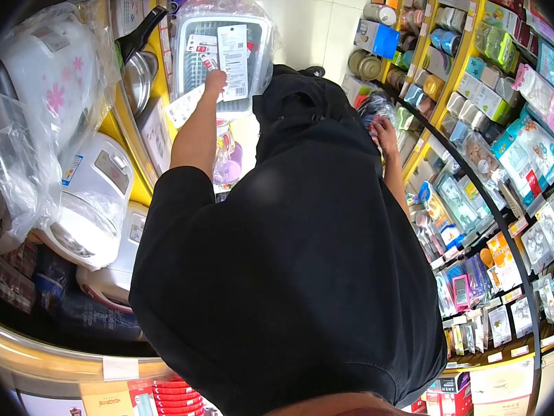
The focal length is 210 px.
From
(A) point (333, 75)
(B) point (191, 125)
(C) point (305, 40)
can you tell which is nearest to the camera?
(B) point (191, 125)

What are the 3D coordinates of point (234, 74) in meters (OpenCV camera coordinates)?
(-0.139, -0.434, 0.583)

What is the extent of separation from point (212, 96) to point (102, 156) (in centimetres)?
28.8

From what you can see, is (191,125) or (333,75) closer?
(191,125)

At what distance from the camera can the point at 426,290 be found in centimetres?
20.7

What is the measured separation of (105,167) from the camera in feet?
0.863

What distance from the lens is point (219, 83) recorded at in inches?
19.05

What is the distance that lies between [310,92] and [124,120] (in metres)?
0.434

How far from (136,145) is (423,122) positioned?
3.900 ft

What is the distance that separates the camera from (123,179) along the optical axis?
0.309m

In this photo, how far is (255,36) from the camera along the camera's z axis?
515mm

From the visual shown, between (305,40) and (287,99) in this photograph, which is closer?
(287,99)

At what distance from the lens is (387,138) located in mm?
471

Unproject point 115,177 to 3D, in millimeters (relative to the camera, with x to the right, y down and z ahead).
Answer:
(-277, -53, 284)

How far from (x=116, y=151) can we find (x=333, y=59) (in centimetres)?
125.3

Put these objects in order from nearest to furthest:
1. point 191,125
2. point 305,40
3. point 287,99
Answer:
1. point 191,125
2. point 287,99
3. point 305,40

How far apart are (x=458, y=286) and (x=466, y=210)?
1.253 feet

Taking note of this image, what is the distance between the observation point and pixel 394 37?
718 mm

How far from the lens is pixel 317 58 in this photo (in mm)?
1024

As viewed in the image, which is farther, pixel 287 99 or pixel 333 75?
pixel 333 75

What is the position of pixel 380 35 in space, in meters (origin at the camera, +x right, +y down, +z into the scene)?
(0.532, -0.892, 0.723)

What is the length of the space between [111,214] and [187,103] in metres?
0.487

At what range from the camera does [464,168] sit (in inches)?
25.25
